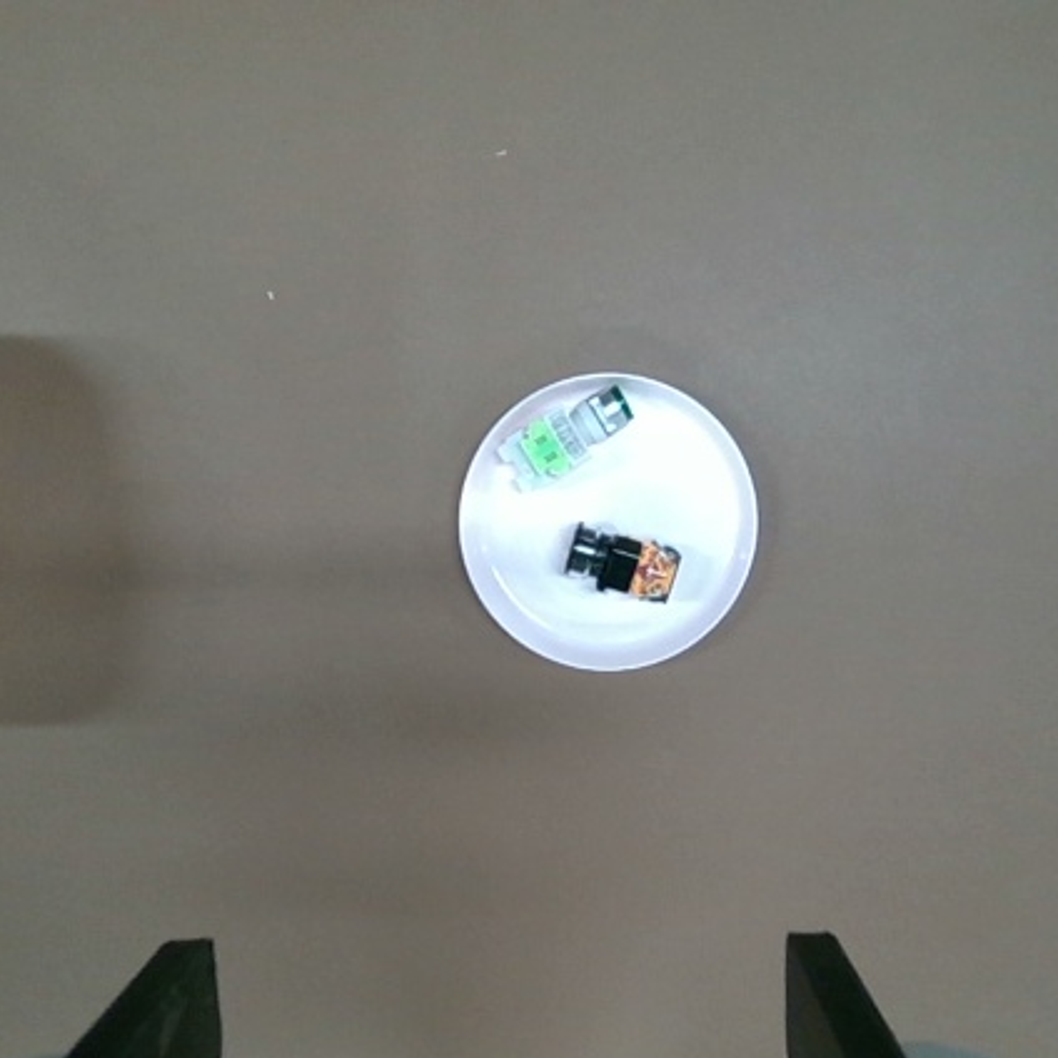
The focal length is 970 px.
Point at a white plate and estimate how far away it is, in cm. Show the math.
Pixel: (667, 480)
Edges: (460, 522), (757, 522)
Apparent size = 757 - 460 = 297 px
Physical size ≈ 18.6 cm
Distance from the camera = focal length · physical size / apparent size = 970 · 18.6 / 297 = 60.7 cm
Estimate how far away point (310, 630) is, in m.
0.639
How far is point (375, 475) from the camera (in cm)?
62.1
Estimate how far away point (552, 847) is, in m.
0.655
